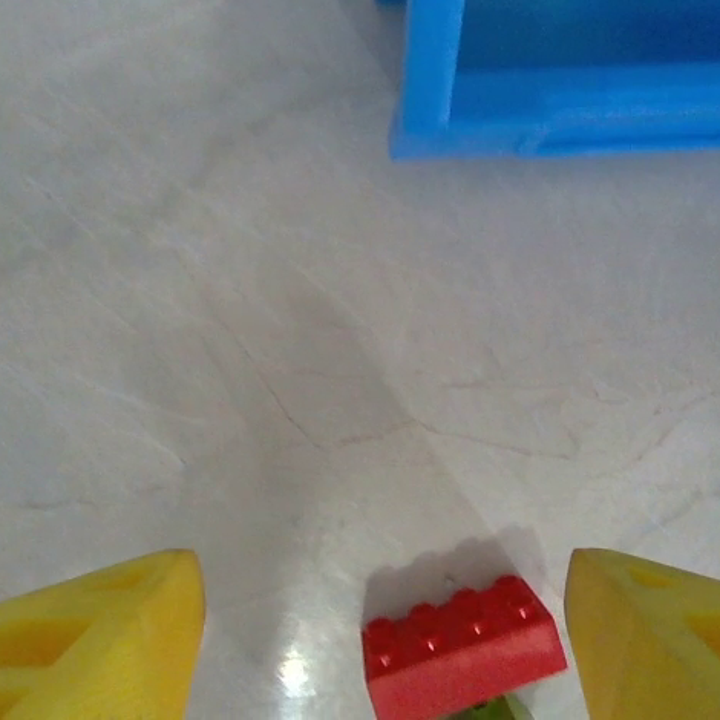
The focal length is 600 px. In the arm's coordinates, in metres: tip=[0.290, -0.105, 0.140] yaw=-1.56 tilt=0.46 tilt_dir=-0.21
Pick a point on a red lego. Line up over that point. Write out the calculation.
Red lego: pixel (464, 647)
Going straight down, the gripper lands at: (345, 449)
Error right in the picture: about 0.035 m
Error up in the picture: about -0.059 m
Picture right, in the arm's axes = (cos(yaw), sin(yaw)) = (cos(-1.56), sin(-1.56)) = (0.011, -1.000)
Picture up, in the arm's axes = (-sin(yaw), cos(yaw)) = (1.000, 0.011)
Move = error right * picture right + error up * picture up = 0.035 * (0.011, -1.000) + (-0.059) * (1.000, 0.011) = (-0.059, -0.036) m
Goal = tip + move = (0.290, -0.105) + (-0.059, -0.036) = (0.231, -0.141) m
Distance to move = sqrt((-0.059)^2 + (-0.036)^2) = 0.069 m
Lined up already (within 0.02 m)? 0.069 >= 0.02, so no
